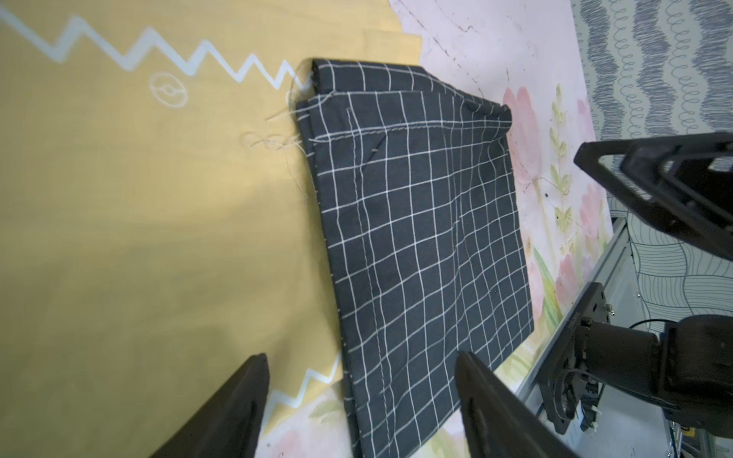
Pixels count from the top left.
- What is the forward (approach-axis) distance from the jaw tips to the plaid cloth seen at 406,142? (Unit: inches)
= 4
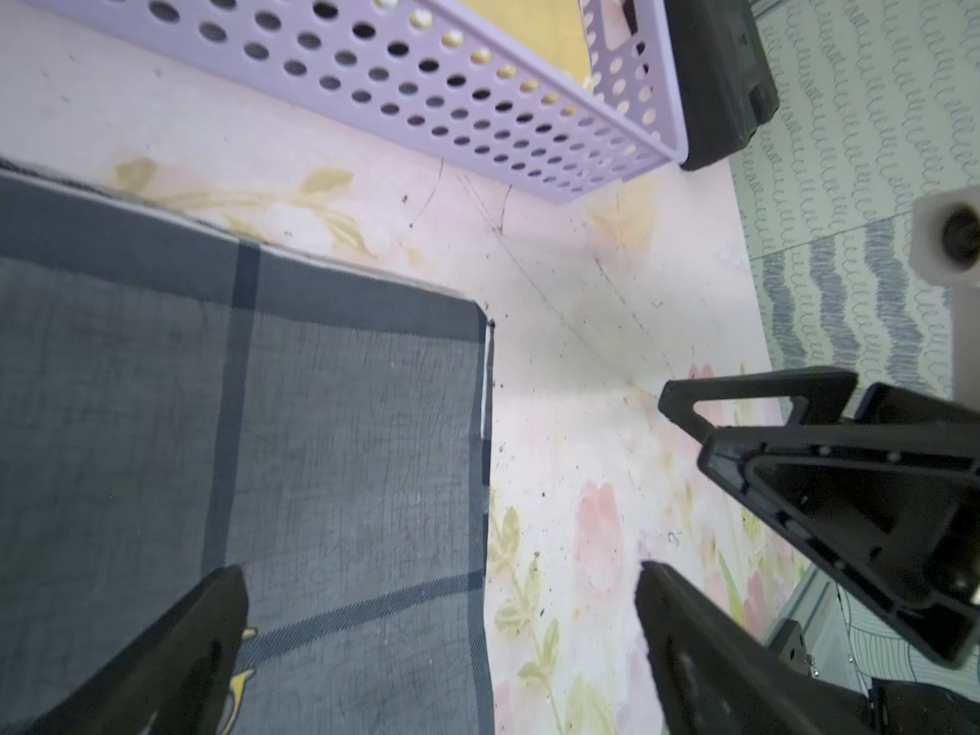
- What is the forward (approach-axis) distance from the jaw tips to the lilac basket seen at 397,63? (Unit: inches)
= 5
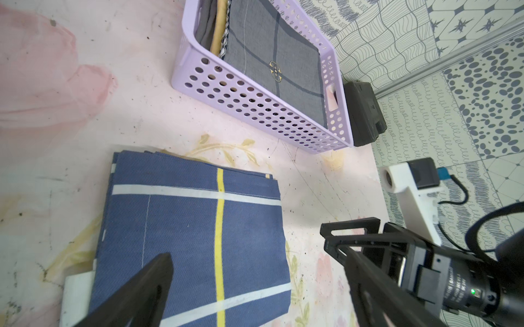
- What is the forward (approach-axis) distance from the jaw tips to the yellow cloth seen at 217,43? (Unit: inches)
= 9
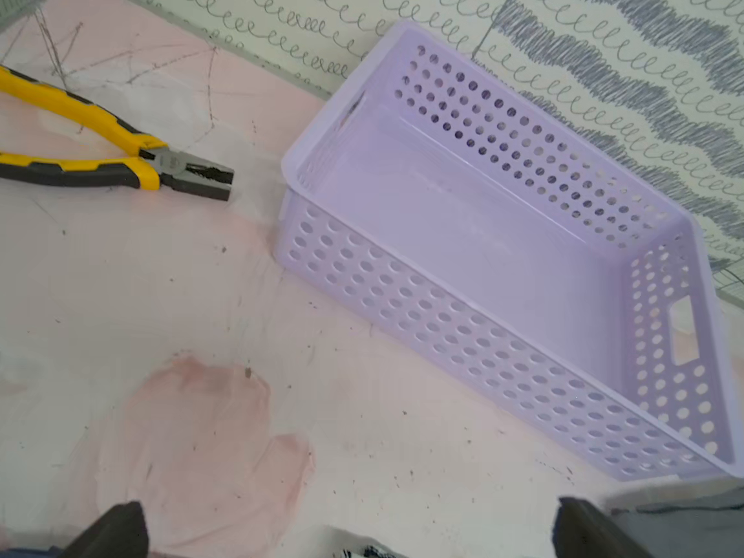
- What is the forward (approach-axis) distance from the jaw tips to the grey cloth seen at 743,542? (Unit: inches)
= 6
